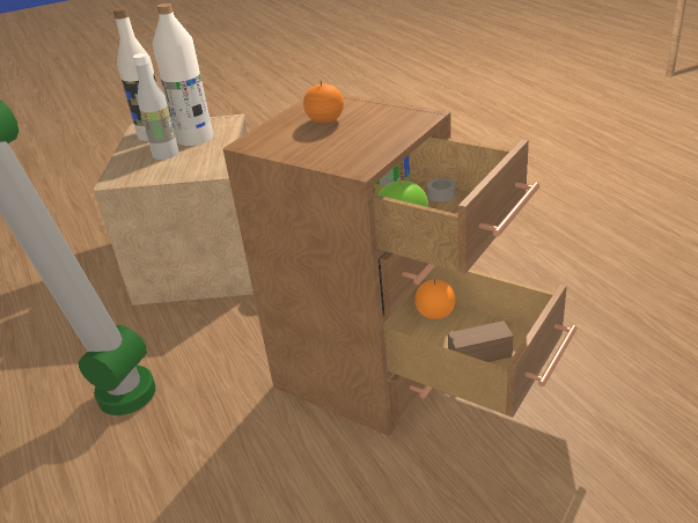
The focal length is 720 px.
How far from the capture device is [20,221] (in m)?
1.231

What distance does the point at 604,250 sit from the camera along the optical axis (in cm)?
172.6

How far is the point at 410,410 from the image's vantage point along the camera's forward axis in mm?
1338

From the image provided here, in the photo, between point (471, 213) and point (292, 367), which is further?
point (292, 367)

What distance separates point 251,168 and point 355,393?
1.486 feet

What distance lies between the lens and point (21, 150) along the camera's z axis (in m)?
2.541

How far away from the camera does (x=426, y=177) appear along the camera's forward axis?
125.3 cm

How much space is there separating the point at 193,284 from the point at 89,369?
0.374 m

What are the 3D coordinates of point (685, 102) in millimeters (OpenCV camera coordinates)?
(1136, -537, 2382)

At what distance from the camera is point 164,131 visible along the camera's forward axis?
1615 mm

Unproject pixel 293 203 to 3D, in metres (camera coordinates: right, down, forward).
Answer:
(-0.087, -0.091, 1.124)

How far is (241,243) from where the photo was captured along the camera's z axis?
5.357ft

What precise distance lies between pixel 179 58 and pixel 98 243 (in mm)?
638

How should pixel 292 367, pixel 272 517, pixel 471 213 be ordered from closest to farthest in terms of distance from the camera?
pixel 471 213 < pixel 272 517 < pixel 292 367

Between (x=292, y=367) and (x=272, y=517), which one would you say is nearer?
(x=272, y=517)

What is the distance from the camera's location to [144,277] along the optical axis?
1.679 m

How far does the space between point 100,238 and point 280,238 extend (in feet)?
3.245

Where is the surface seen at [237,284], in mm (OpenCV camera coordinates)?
(-261, 53, 1697)

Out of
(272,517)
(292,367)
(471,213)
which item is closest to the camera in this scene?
(471,213)

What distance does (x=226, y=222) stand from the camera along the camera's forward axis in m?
1.601

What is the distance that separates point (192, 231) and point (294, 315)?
1.472ft

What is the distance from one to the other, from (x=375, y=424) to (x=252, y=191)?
48.5 centimetres
